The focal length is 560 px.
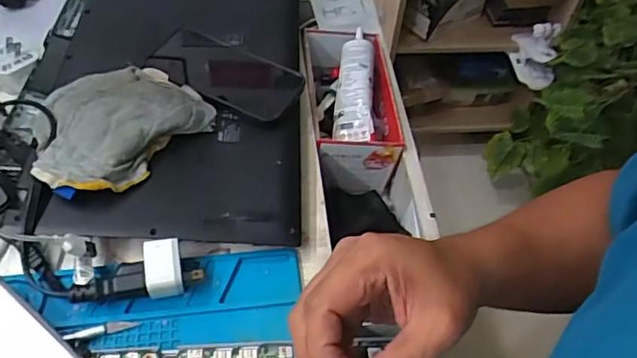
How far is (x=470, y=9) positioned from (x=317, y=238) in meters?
0.95

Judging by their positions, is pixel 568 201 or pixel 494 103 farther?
pixel 494 103

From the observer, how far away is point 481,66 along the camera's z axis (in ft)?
4.48

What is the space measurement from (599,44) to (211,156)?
0.93 metres

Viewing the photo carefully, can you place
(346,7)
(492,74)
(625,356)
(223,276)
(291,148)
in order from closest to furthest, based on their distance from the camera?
(625,356), (223,276), (291,148), (346,7), (492,74)

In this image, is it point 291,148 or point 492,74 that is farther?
point 492,74

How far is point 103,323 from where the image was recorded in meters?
0.42

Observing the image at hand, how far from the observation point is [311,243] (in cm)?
47.8

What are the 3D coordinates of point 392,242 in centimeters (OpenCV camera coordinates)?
(4.3, 3.7, 32.7)

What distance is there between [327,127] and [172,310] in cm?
28.6

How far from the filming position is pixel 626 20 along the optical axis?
41.54 inches

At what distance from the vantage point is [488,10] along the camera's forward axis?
1292 millimetres

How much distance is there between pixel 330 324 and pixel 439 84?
1135 millimetres

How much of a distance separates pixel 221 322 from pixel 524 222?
242mm

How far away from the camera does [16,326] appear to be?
0.40 m

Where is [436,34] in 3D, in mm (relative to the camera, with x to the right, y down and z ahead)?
(257, -315, 1225)

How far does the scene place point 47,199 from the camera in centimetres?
44.1

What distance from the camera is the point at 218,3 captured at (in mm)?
656

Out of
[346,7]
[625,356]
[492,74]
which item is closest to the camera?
[625,356]

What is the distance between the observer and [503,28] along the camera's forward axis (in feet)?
4.31

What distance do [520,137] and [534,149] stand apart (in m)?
0.07

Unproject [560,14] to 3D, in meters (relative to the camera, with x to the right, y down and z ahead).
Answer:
(0.529, -0.359, 1.227)
